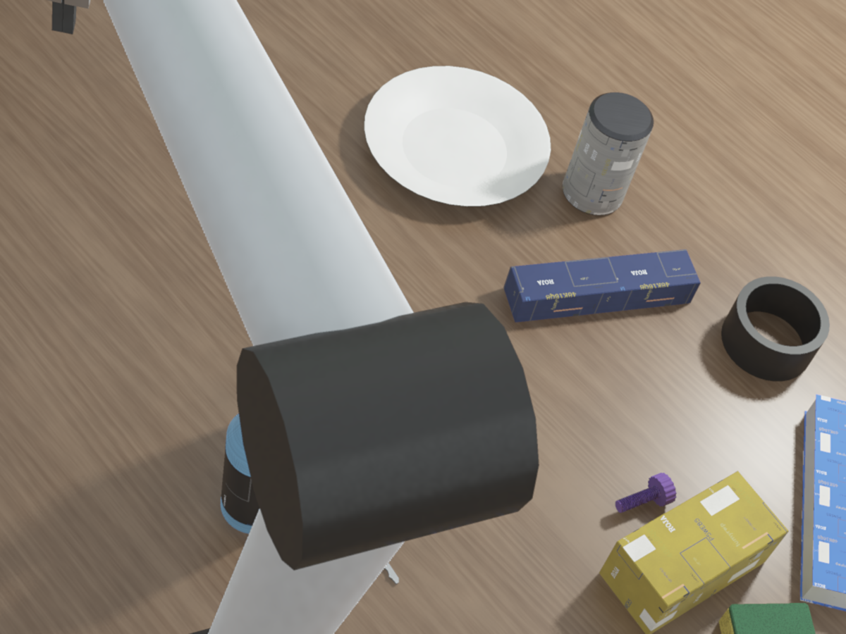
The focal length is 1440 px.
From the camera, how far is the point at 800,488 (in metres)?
1.343

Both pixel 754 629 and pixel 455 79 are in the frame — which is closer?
pixel 754 629

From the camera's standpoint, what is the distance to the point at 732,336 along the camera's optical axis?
4.619 ft

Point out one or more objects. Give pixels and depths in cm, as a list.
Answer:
- plate [457, 136]: 153.5 cm
- can [607, 153]: 142.5 cm

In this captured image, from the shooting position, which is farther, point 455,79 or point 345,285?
point 455,79

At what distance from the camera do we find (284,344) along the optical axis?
1.649 ft

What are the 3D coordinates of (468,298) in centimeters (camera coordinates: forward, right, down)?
(141.4, 4.5, -1.8)

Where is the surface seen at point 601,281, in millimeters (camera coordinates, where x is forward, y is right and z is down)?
(1406, 174, -35)

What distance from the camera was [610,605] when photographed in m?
1.242

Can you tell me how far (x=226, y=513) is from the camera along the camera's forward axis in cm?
122.3

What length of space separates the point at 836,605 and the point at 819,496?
97 millimetres

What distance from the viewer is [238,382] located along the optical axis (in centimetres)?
53.1

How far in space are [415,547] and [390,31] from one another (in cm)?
64.2

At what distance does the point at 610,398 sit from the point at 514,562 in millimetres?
206

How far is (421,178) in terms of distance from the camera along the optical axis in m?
1.487

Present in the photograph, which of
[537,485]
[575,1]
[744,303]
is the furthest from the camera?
[575,1]

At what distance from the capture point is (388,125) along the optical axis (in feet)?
4.980

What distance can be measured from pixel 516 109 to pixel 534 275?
0.240 meters
